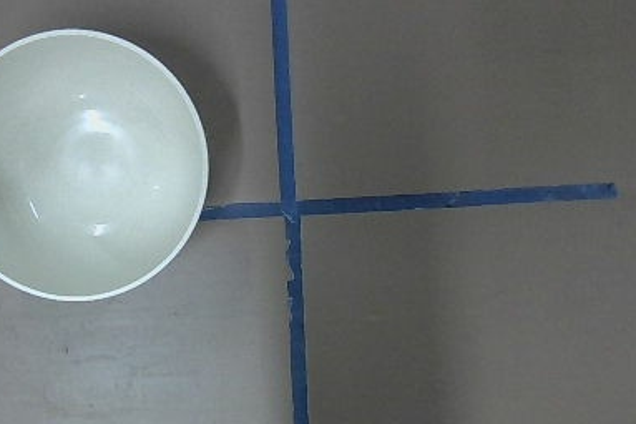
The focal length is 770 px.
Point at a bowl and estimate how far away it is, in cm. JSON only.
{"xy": [73, 153], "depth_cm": 49.1}
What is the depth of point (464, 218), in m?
0.491
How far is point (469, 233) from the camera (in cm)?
49.2
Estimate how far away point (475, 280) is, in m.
0.494
